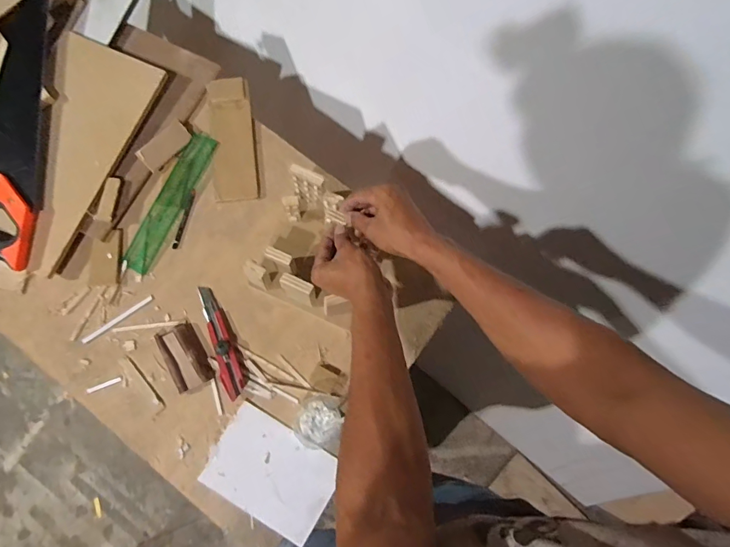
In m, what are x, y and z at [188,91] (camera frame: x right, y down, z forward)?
(-0.314, -0.323, 0.703)

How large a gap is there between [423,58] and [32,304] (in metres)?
0.912

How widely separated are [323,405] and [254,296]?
0.670 feet

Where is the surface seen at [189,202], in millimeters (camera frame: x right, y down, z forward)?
(-299, -121, 673)

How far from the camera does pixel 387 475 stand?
0.357m

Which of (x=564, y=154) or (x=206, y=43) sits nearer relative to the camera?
(x=564, y=154)

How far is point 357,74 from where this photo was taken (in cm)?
100.9

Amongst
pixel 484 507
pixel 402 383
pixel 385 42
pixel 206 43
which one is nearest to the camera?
pixel 402 383

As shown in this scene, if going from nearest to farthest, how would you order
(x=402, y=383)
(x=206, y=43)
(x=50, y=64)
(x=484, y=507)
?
1. (x=402, y=383)
2. (x=484, y=507)
3. (x=50, y=64)
4. (x=206, y=43)

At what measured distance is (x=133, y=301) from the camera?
630 mm

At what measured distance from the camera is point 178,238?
65.8 cm

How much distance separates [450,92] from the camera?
0.962 m

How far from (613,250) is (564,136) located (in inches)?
10.77

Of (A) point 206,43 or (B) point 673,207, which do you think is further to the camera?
(A) point 206,43

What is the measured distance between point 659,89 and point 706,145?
13.51 inches

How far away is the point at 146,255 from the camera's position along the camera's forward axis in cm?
64.8

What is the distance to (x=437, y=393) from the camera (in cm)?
151.2

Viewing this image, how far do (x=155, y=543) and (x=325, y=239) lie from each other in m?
1.334

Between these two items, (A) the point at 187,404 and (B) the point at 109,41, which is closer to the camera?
(A) the point at 187,404

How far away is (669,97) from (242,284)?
784mm

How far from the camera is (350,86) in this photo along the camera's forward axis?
1029mm

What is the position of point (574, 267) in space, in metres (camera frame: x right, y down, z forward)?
(0.484, -0.013, 1.025)

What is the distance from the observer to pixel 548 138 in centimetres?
90.8
